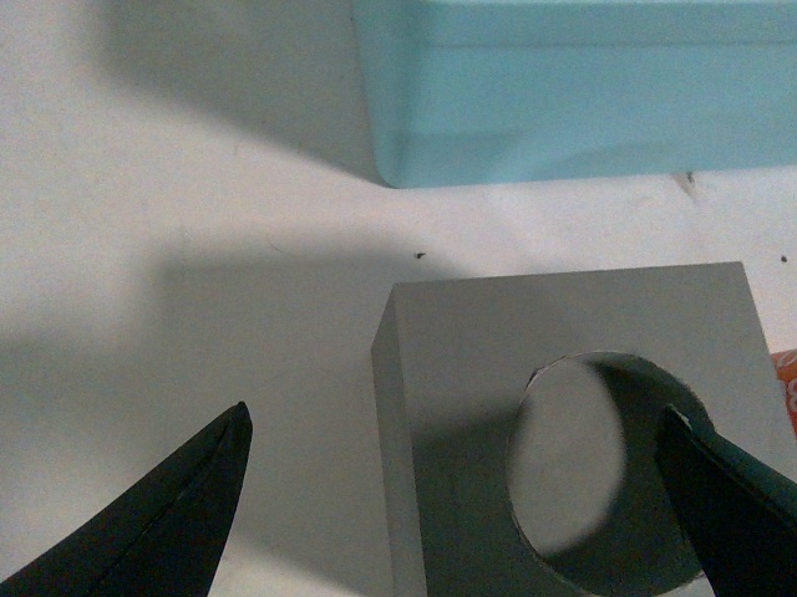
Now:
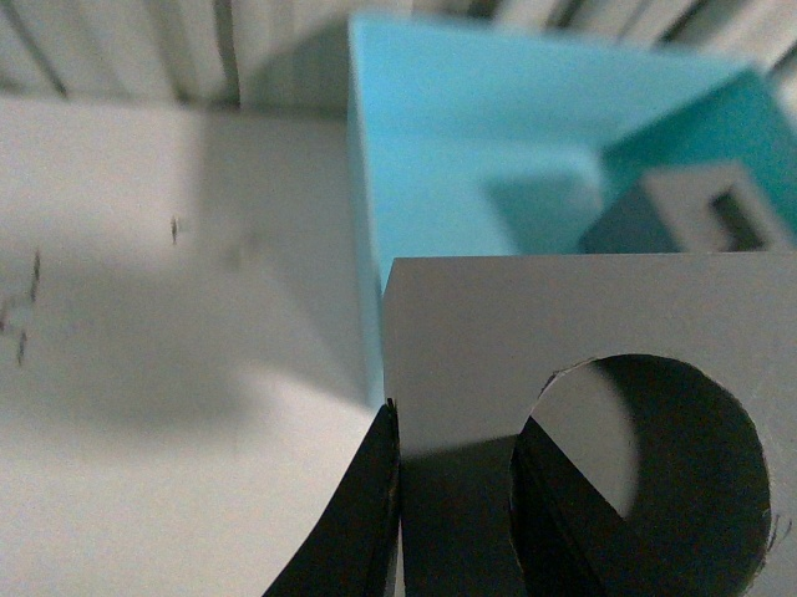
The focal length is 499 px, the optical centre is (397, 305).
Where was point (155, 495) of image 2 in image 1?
[82, 297]
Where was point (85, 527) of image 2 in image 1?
out of view
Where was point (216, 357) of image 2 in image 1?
[160, 116]
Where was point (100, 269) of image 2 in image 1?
out of view
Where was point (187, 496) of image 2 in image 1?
[128, 298]
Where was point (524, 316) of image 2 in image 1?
moved
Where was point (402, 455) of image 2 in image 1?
on the gripper
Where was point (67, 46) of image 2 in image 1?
out of view
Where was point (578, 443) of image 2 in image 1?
moved
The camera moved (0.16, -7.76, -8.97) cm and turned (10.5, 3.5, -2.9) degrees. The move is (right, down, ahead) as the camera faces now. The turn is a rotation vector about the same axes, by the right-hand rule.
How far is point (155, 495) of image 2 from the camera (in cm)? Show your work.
Same point in image 1: (82, 297)
Lens distortion: small
Without the rotation = (82, 297) rotated by (-10.5, -3.5, 2.9) degrees = (32, 373)
Disparity in x = 32 - 155 = -123 px
Pixels from centre = 32 - 397 = -365 px
Depth = (focal length × move right - pixels from centre × move ahead) / disparity = (499 × 0.16 - (-365) × (-8.97)) / (-123) = (79.84 - 3274.05) / (-123) = -3194.21 / (-123) = 26.0 cm
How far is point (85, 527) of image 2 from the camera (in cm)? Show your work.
Same point in image 1: out of view, so can't triangulate
Depth by eye ≈ 25.0 cm
